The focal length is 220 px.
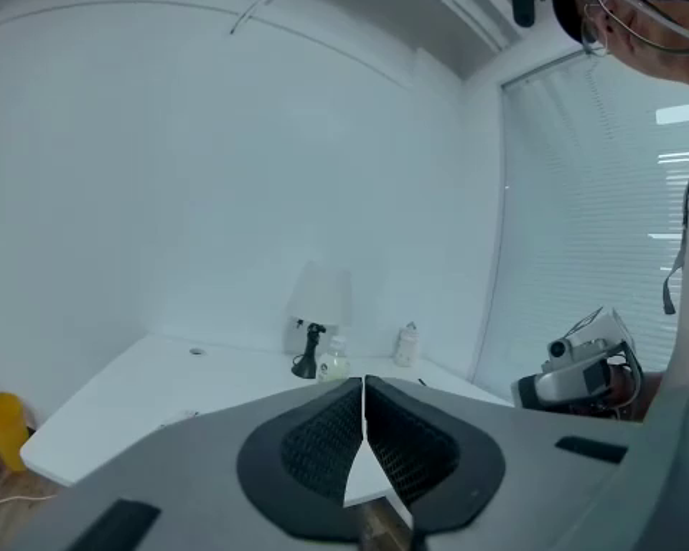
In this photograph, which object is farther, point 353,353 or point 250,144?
point 353,353

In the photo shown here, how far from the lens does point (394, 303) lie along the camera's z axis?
0.936 metres

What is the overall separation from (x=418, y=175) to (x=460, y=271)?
518mm

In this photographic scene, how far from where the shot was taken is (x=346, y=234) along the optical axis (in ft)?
2.740

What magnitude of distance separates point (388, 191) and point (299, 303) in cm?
61.2

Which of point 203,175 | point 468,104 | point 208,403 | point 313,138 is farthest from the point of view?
point 468,104

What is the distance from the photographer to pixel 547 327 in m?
0.599

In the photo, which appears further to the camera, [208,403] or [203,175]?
[203,175]

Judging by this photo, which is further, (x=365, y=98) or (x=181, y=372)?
(x=365, y=98)

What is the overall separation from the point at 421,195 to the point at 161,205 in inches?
41.26

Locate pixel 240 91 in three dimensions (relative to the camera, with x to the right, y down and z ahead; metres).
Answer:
(-0.406, -0.691, 0.631)

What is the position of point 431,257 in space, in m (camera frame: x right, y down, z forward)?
(0.420, -0.086, 1.001)

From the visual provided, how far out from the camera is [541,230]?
66.8cm

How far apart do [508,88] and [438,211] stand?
879mm

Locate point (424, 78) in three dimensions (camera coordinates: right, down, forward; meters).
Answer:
(0.449, -1.160, 0.948)

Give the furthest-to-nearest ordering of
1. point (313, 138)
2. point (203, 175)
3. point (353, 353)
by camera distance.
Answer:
point (353, 353)
point (313, 138)
point (203, 175)

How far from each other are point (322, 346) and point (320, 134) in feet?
2.753

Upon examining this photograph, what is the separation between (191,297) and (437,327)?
108.2 centimetres

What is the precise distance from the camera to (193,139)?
595mm

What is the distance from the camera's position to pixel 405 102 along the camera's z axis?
2.970ft

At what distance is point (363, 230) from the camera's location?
861 millimetres

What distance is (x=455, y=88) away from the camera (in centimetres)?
104.4

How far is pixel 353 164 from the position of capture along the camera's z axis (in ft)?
2.714
